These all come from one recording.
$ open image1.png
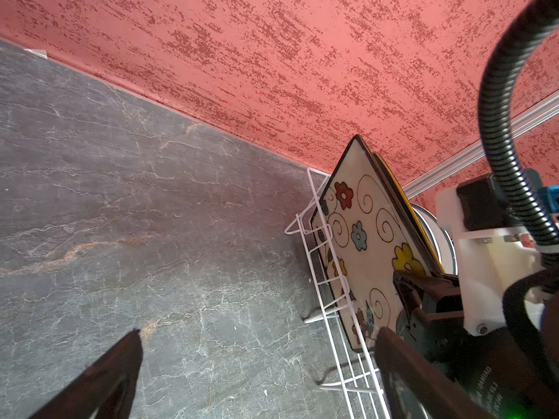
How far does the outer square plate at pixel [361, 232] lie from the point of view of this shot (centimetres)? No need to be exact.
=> 32 centimetres
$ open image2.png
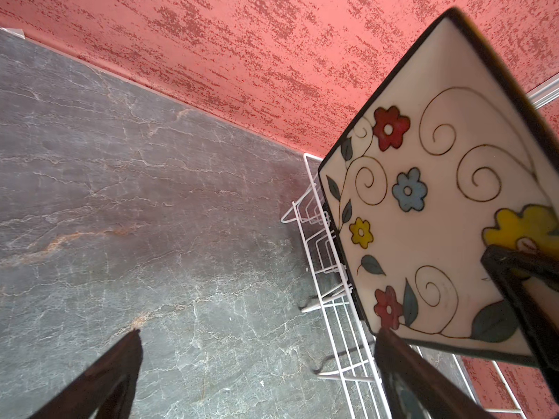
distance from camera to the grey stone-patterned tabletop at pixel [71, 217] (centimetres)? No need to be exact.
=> 24 centimetres
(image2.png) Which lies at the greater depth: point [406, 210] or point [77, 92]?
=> point [77, 92]
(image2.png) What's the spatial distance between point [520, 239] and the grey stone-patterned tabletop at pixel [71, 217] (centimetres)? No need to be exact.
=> 38 centimetres
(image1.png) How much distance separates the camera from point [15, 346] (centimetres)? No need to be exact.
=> 18 centimetres
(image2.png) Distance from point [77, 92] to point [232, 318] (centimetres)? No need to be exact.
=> 36 centimetres
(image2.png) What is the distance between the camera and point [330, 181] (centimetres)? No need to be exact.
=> 33 centimetres
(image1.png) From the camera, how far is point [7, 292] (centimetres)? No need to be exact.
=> 19 centimetres
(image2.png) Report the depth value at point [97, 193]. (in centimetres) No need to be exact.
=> 26 centimetres
